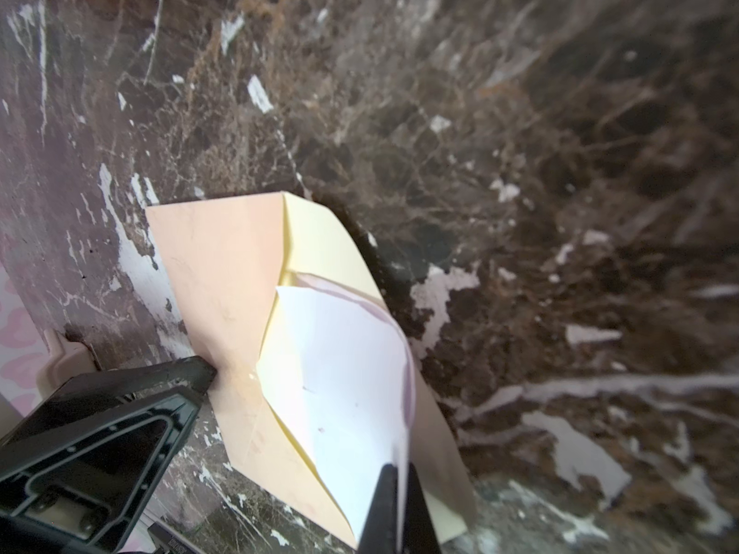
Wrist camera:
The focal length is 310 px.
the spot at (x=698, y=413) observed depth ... 57 mm.
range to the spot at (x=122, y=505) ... 159 mm.
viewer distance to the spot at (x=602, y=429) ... 69 mm.
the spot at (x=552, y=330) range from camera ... 69 mm.
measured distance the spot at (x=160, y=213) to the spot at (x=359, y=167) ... 126 mm.
